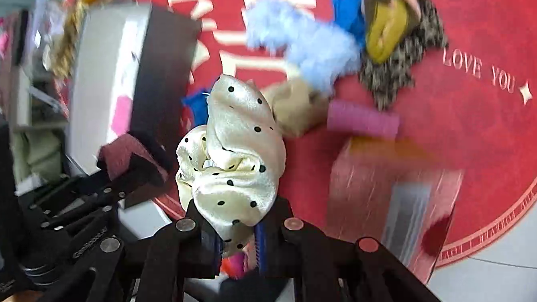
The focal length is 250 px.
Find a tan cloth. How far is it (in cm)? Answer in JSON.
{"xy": [300, 108], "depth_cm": 21.9}
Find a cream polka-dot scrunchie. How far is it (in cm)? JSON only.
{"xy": [233, 159], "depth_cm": 9.3}
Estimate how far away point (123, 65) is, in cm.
43.3
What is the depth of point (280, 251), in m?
0.072
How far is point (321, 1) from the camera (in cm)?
25.4
